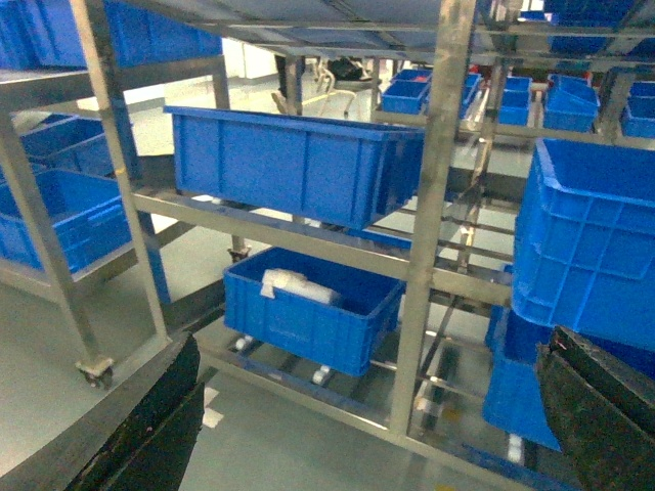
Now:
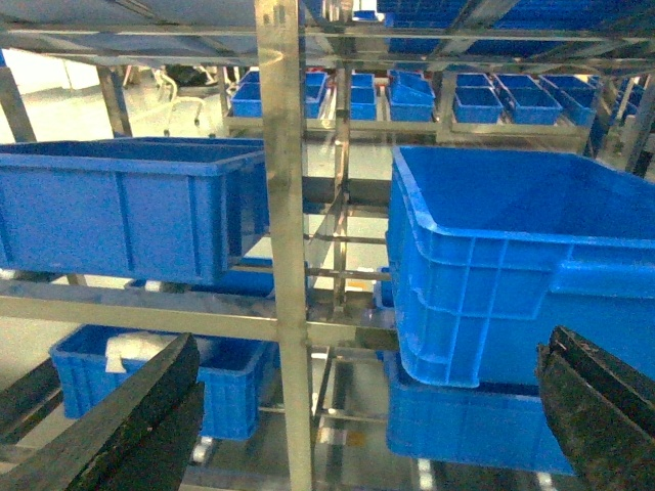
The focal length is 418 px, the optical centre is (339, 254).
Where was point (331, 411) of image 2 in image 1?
[433, 379]
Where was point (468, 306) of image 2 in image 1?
[578, 258]
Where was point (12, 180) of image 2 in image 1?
[234, 131]
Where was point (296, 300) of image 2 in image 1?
[428, 247]
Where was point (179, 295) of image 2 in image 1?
[335, 232]
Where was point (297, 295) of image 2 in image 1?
[430, 243]
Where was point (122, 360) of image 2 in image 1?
[273, 288]
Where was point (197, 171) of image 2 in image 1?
[366, 135]
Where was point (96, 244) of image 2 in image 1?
[280, 186]
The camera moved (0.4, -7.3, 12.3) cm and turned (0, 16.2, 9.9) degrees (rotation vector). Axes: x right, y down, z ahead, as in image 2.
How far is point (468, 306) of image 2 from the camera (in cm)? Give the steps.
Same point in image 1: (578, 258)
Lens distortion: small
Corrected for the turn = (578, 258) rotated by (0, -16.2, -9.9) degrees = (438, 230)
Shift in y = 230 - 306 = -76 px
Pixels from centre = 230 - 254 = -24 px
Depth = (focal length * move down - pixels from centre * move ahead) / shift = (418 * (-7.3) - (-24) * 12.3) / (-76) = (-3051.4 - (-295.2)) / (-76) = -2756.2 / (-76) = 36.3 cm
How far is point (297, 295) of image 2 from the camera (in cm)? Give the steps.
Same point in image 1: (430, 243)
Lens distortion: small
Corrected for the turn = (430, 243) rotated by (0, -16.2, -9.9) degrees = (308, 238)
Shift in y = 238 - 295 = -57 px
Pixels from centre = 238 - 254 = -16 px
Depth = (focal length * move down - pixels from centre * move ahead) / shift = (418 * (-7.3) - (-16) * 12.3) / (-57) = (-3051.4 - (-196.8)) / (-57) = -2854.6 / (-57) = 50.1 cm
